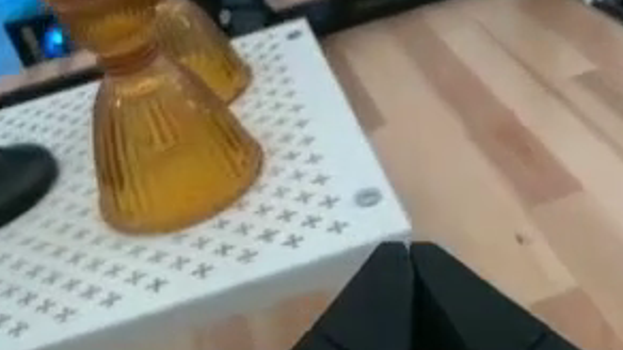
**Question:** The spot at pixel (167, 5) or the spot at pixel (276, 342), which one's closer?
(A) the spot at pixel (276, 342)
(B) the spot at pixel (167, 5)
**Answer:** B

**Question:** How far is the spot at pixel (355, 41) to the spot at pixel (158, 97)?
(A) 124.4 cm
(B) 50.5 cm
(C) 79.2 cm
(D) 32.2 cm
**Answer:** B

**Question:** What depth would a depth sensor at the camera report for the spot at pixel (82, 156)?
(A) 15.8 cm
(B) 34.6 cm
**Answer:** B

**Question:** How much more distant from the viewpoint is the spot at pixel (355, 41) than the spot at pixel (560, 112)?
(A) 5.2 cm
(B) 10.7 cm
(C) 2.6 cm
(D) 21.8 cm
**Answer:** D

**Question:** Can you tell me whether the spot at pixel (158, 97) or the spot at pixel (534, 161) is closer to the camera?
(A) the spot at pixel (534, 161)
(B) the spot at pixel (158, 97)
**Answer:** B

